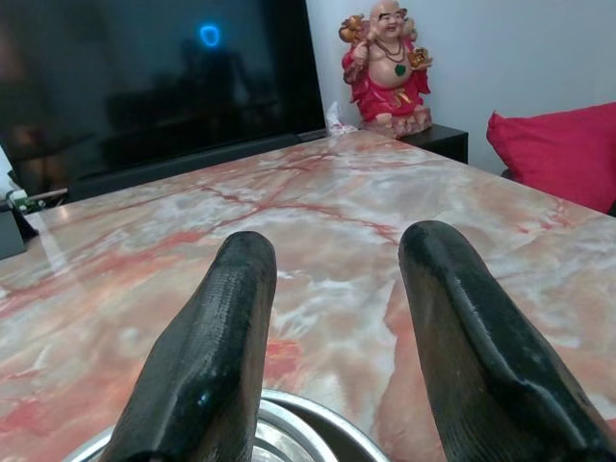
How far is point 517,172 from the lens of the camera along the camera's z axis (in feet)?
2.937

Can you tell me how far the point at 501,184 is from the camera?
485mm

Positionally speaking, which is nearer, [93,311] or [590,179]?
[93,311]

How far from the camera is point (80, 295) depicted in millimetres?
425

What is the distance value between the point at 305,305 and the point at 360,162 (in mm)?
397

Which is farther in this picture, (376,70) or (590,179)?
(376,70)

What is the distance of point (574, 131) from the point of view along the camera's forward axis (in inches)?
34.15

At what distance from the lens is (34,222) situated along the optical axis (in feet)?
2.379

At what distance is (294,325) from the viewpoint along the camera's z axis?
309 mm

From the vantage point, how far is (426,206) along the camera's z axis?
465 millimetres

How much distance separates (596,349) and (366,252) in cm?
20.2

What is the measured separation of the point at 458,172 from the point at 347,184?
157mm

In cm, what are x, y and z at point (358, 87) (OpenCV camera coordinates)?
(17.3, -51.5, 140.3)

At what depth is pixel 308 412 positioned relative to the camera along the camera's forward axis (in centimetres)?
19.6

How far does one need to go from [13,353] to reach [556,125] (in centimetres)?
104.8

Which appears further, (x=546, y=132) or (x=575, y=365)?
(x=546, y=132)

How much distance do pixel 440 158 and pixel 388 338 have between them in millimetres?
419

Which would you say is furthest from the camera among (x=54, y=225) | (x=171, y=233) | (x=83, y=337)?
(x=54, y=225)

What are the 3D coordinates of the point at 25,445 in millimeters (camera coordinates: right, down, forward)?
(-186, 141, 254)

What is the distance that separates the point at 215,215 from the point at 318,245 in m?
0.212

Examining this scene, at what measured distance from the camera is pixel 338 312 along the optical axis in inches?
12.37

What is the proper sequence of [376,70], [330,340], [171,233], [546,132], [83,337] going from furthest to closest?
1. [376,70]
2. [546,132]
3. [171,233]
4. [83,337]
5. [330,340]

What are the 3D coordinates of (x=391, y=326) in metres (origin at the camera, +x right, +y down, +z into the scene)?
(0.060, 0.072, 0.288)
